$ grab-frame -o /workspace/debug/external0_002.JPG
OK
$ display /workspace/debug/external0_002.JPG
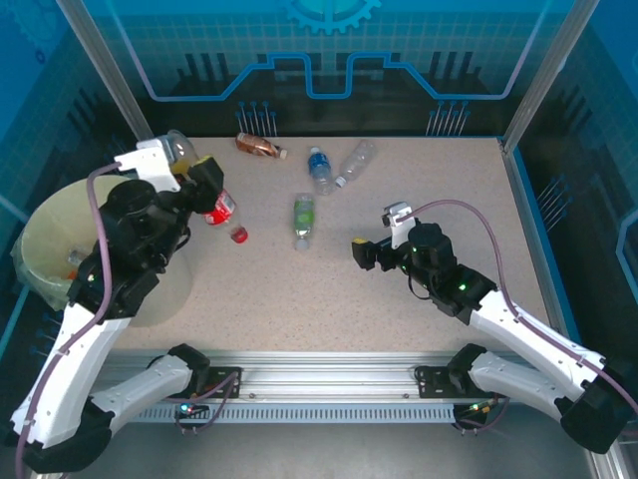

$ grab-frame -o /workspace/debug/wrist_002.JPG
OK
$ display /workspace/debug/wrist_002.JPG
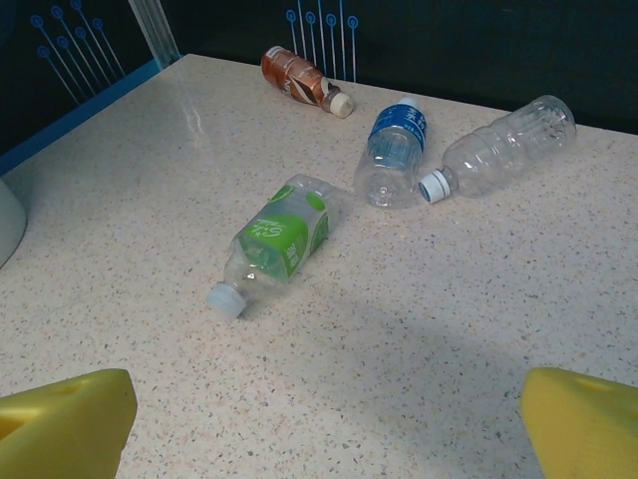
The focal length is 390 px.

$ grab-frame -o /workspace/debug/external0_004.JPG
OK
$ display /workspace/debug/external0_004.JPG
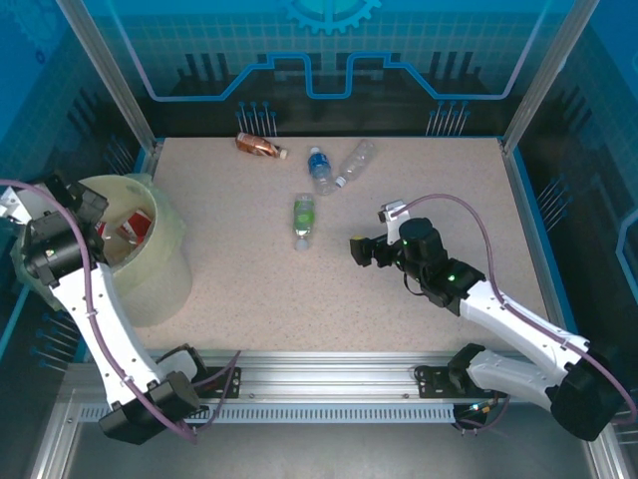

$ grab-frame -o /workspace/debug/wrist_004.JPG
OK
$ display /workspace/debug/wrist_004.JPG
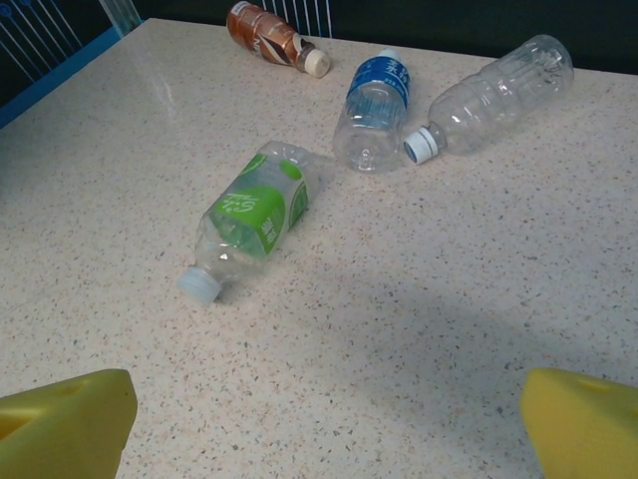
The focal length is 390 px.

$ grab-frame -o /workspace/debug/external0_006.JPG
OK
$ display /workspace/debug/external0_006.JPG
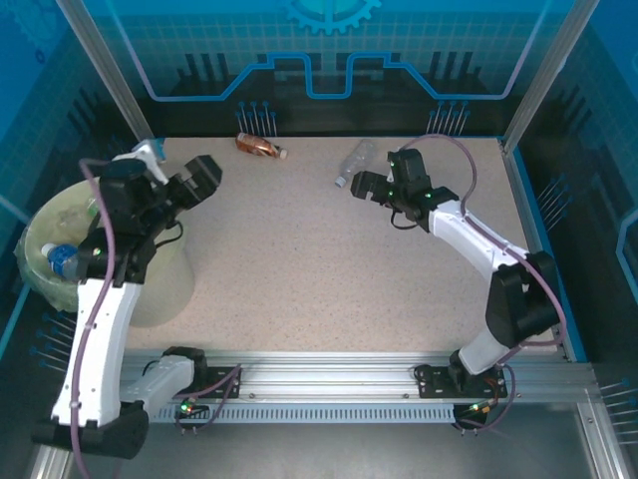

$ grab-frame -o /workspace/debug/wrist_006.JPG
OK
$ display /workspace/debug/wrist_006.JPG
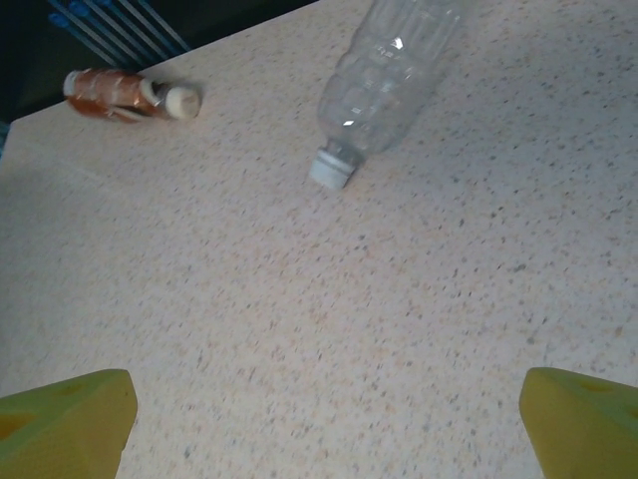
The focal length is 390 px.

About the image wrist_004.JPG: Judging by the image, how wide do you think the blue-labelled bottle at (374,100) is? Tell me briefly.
About 2.5 in.
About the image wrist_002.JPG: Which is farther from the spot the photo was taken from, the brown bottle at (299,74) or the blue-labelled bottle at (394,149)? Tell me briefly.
The brown bottle is farther.
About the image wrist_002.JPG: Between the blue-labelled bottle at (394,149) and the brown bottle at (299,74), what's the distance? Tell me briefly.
9.4 in or so.
